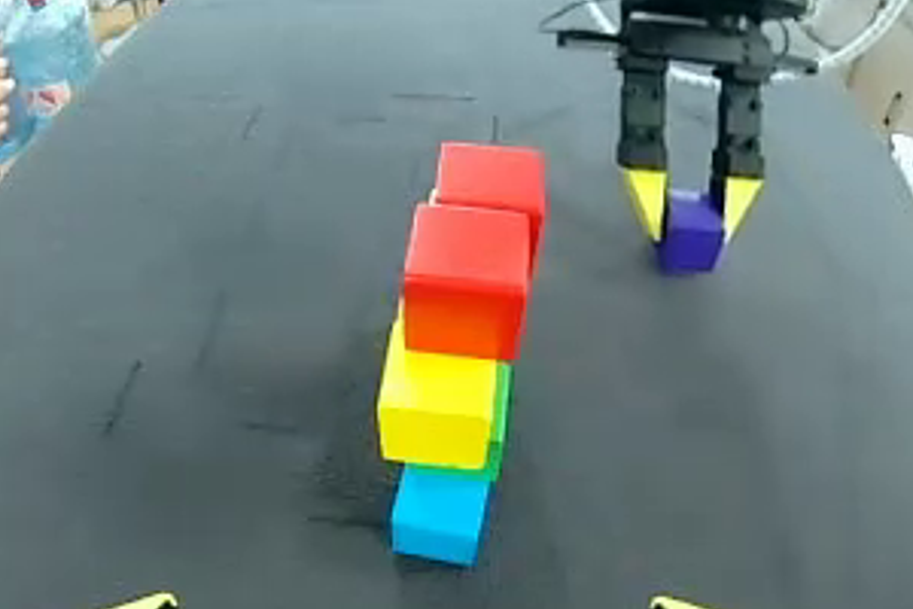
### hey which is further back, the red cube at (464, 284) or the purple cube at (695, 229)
The purple cube.

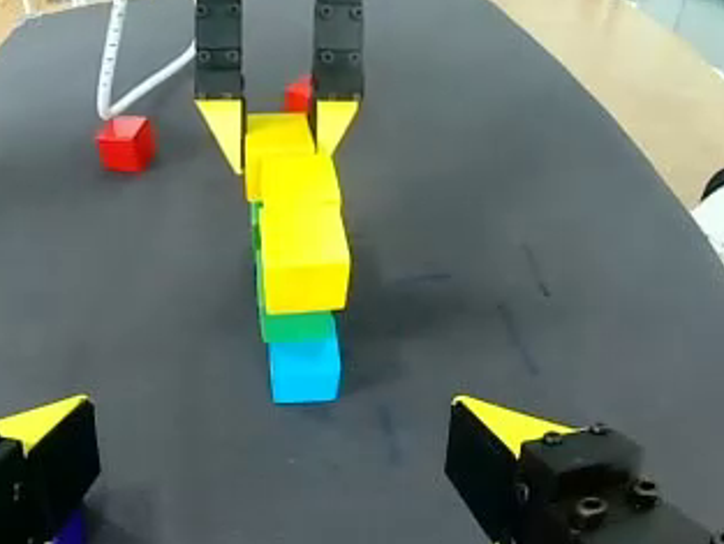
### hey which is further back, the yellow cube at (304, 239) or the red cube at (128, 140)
The red cube.

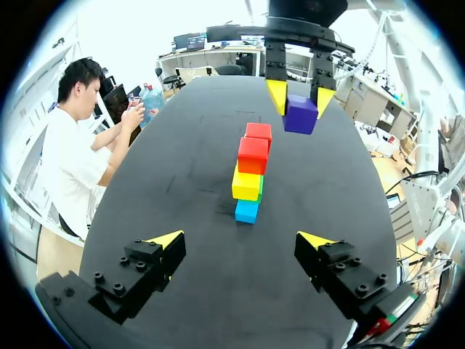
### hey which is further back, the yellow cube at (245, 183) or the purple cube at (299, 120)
The yellow cube.

